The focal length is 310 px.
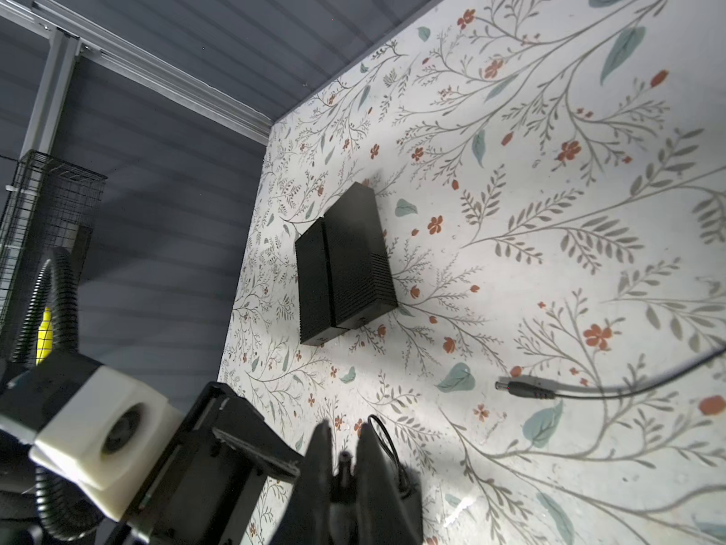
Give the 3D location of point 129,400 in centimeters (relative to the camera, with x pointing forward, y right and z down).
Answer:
(11.5, -9.2, 4.7)

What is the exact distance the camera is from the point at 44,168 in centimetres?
48.4

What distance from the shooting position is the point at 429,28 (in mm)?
336

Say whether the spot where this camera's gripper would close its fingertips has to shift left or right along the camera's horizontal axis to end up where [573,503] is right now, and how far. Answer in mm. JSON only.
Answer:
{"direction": "right", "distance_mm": 122}

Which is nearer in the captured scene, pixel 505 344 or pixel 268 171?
pixel 505 344

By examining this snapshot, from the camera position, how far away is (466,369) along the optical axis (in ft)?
0.782

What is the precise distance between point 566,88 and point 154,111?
2.360ft

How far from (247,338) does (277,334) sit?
0.385ft

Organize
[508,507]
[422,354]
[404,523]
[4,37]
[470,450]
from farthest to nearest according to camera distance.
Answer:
[4,37] → [422,354] → [470,450] → [508,507] → [404,523]

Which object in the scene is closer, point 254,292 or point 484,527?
point 484,527

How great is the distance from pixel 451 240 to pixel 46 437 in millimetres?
262

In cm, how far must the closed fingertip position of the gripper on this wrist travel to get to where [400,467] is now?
20.1

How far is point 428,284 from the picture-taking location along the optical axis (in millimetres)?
278

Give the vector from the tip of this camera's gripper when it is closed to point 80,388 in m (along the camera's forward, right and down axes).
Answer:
(0.018, -0.103, -0.006)

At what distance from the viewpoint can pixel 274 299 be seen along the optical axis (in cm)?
51.1

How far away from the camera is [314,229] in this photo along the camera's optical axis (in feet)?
1.308

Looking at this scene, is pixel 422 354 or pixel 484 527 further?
pixel 422 354

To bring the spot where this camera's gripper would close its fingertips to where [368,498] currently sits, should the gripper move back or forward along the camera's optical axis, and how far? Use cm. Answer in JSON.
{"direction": "back", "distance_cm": 2.9}

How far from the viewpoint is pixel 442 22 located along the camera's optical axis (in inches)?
12.77

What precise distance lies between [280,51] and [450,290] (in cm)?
48.7

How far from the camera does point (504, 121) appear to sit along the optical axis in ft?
0.822

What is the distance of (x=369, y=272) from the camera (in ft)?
0.987

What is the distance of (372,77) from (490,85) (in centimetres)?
19.5

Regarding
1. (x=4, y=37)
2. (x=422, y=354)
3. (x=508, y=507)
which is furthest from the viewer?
(x=4, y=37)

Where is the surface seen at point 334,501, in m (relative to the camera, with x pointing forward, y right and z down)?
(0.067, -0.006, 0.046)

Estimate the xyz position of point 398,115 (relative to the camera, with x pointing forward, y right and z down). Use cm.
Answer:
(35.2, 4.0, -17.0)

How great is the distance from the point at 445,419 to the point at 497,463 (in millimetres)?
43
